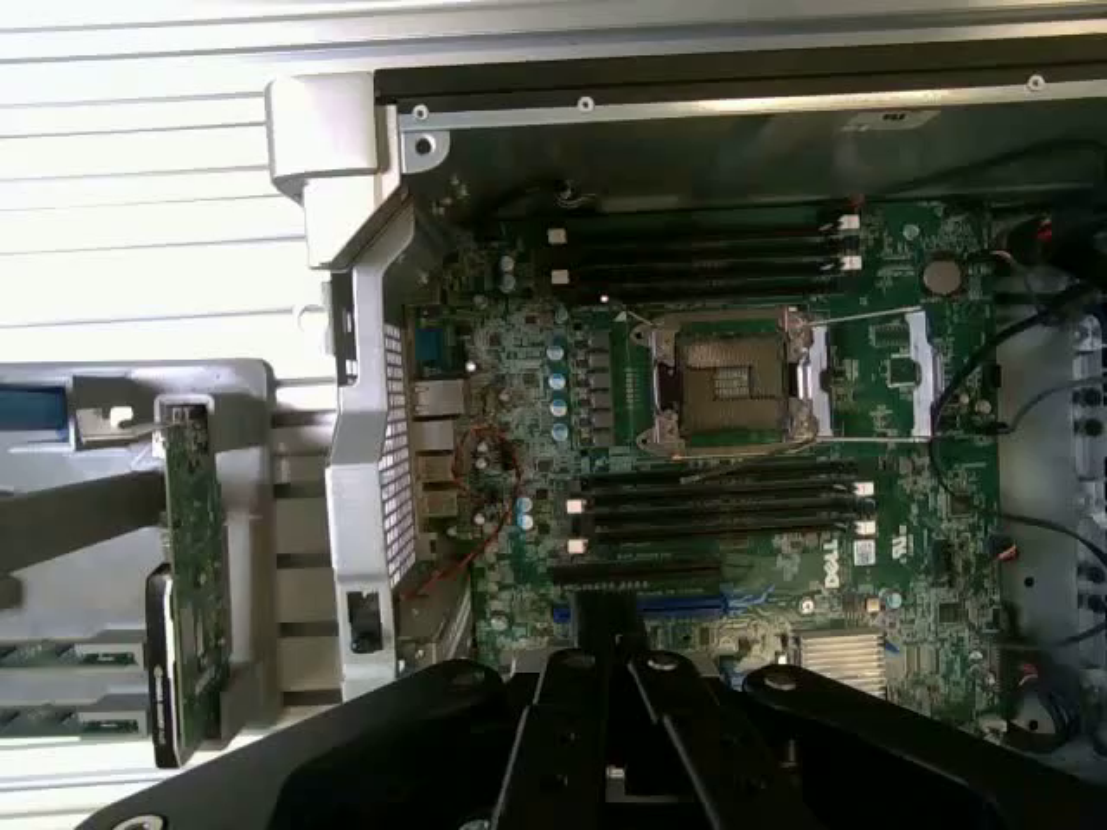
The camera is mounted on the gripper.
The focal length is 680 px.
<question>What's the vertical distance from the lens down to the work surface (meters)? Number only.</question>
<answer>0.378</answer>
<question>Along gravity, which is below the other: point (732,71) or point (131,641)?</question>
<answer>point (131,641)</answer>
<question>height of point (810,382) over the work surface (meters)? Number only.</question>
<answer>0.021</answer>
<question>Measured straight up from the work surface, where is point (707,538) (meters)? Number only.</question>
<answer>0.017</answer>
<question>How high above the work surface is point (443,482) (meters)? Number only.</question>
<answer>0.029</answer>
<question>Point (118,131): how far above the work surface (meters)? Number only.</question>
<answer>0.000</answer>
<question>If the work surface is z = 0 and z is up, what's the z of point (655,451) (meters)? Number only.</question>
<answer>0.017</answer>
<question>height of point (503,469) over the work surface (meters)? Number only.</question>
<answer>0.019</answer>
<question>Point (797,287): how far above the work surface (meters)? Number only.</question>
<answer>0.019</answer>
